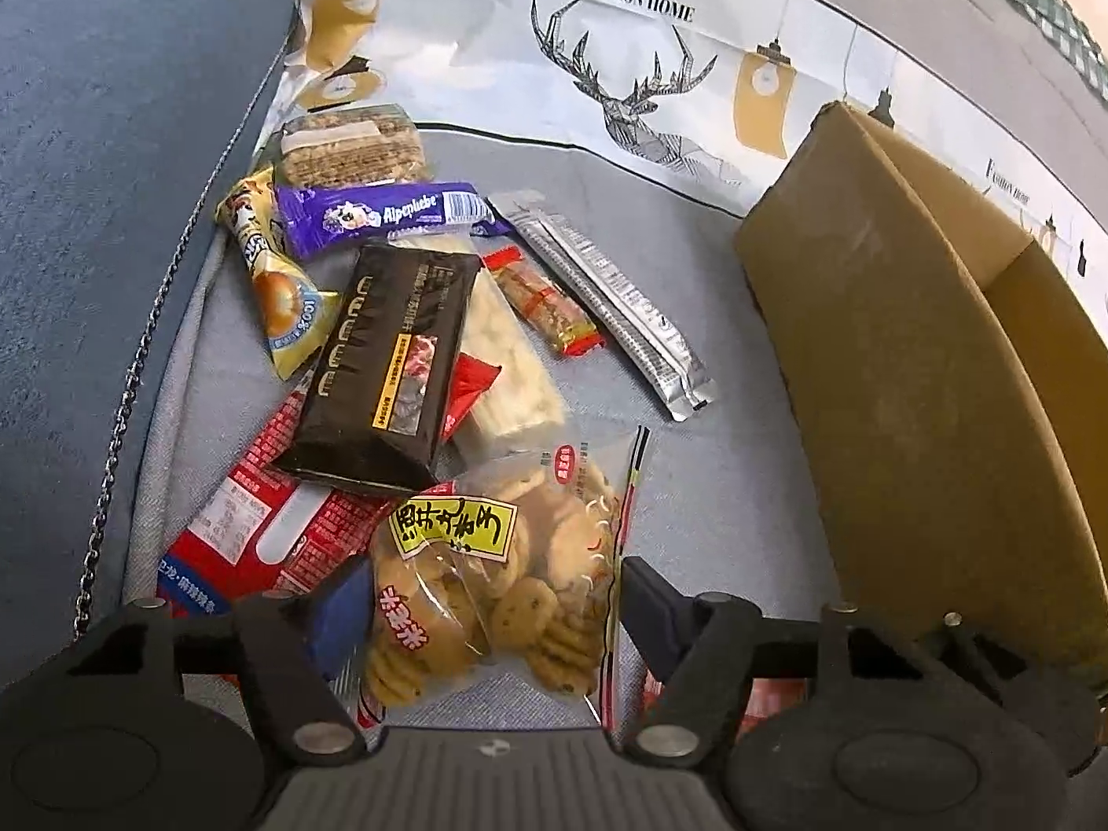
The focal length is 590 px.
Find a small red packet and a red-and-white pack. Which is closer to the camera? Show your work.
Small red packet: pixel (547, 299), depth ≈ 27.3 cm
Red-and-white pack: pixel (255, 531), depth ≈ 18.0 cm
Depths: 18.0 < 27.3
Closer to the camera: red-and-white pack
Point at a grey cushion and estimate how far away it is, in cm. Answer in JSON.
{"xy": [719, 483], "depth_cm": 25.7}
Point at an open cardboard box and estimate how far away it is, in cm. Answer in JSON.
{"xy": [908, 390], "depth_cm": 21.9}
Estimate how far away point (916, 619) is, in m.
0.196
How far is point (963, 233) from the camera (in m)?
0.339
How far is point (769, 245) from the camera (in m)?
0.335
